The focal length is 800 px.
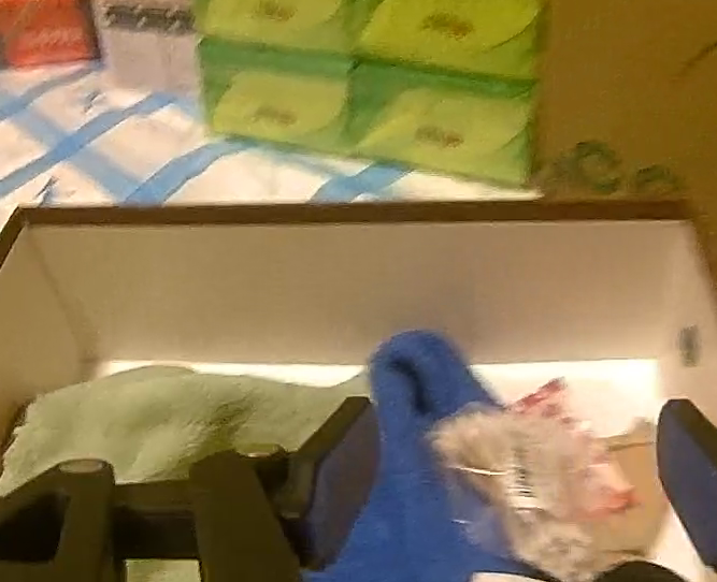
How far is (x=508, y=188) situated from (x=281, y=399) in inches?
11.05

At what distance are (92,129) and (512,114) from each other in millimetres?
362

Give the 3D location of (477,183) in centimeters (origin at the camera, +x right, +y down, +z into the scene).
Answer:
(8.6, -7.8, 57.1)

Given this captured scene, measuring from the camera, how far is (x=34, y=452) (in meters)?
0.35

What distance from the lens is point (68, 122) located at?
0.67 metres

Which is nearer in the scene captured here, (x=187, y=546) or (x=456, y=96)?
(x=187, y=546)

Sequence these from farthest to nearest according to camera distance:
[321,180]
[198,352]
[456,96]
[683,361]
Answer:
[321,180] → [456,96] → [198,352] → [683,361]

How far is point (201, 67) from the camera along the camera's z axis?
604mm

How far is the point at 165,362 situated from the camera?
1.526ft

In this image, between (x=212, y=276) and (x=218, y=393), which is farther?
(x=212, y=276)

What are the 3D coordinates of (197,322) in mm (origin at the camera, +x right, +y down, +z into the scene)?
(-89, 18, 437)

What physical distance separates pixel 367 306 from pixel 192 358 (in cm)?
11.4

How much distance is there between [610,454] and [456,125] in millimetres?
273

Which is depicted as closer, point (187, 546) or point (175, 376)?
point (187, 546)

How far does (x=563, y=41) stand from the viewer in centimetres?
46.4

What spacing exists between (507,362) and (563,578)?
14.2cm

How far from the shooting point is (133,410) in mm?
335

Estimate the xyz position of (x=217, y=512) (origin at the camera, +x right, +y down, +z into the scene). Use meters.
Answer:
(-0.017, 0.026, 0.092)

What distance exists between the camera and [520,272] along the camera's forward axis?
39.0 cm

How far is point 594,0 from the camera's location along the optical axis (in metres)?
0.43

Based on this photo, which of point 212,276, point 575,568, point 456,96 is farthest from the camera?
point 456,96

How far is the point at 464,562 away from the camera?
335 millimetres

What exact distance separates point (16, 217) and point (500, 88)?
32.0 cm
